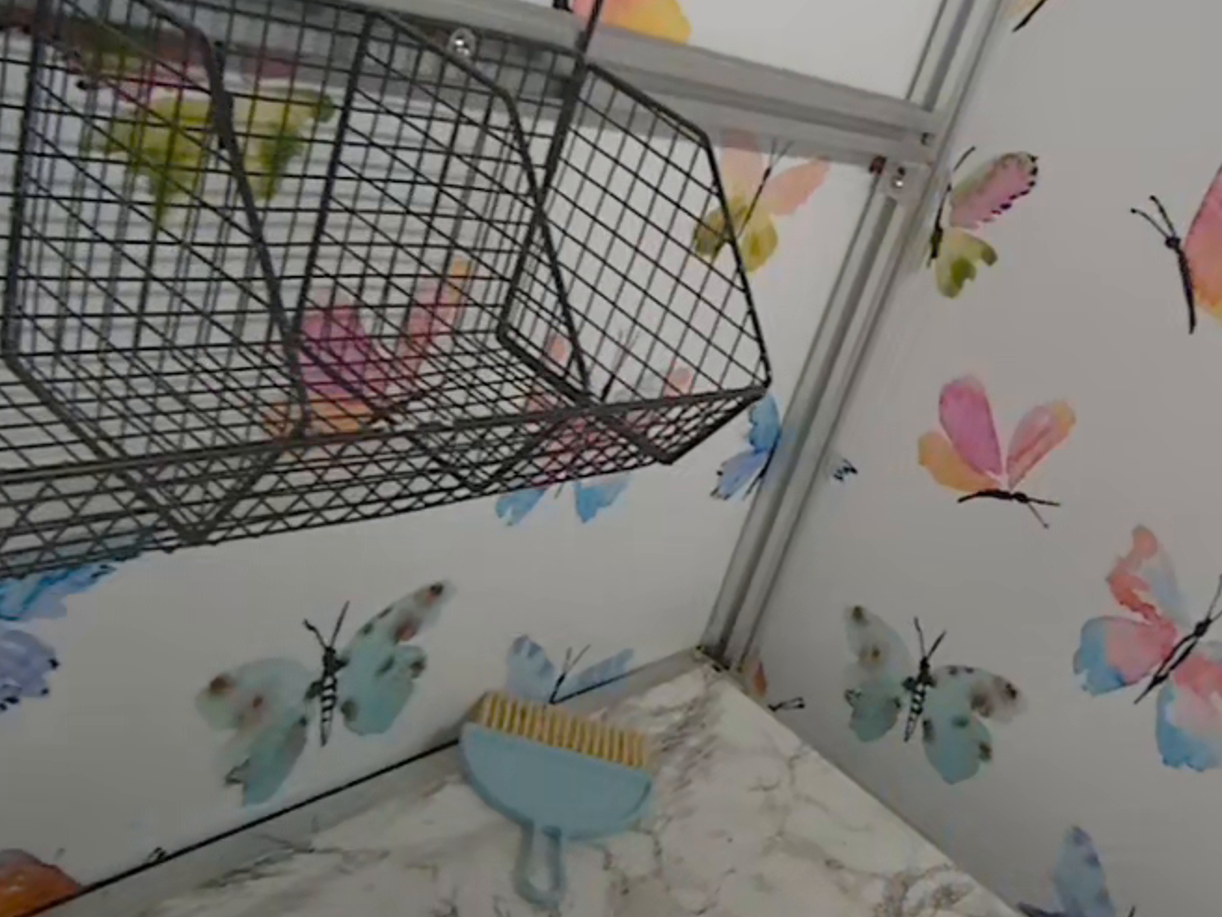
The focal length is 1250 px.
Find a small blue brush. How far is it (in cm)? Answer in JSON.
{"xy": [552, 761], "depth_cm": 75.3}
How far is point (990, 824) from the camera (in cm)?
91.6
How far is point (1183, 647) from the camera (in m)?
0.819
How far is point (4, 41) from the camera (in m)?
0.366
